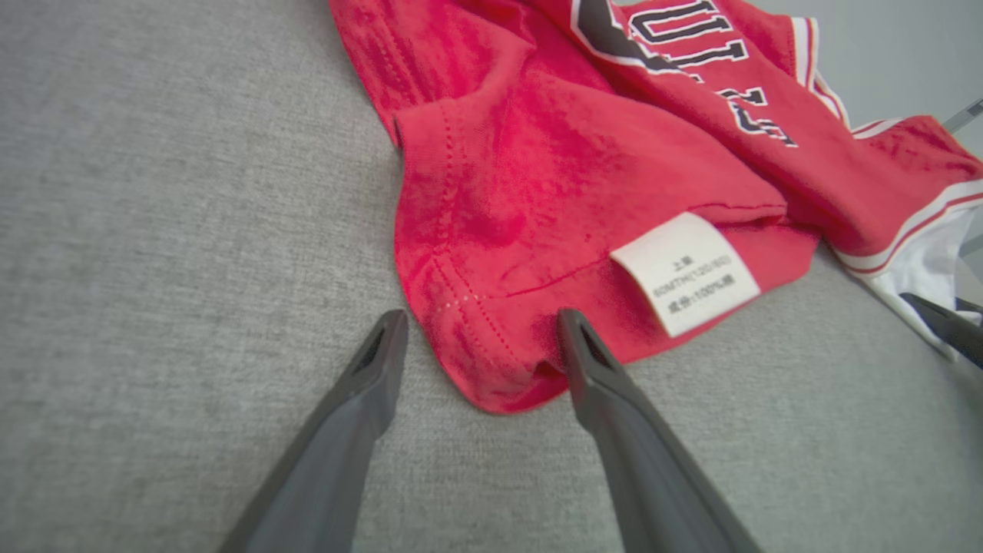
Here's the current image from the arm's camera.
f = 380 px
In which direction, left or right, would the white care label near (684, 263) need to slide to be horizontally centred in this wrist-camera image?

Left

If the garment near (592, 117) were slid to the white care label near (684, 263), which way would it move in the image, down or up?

Down

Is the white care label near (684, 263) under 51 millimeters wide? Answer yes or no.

Yes

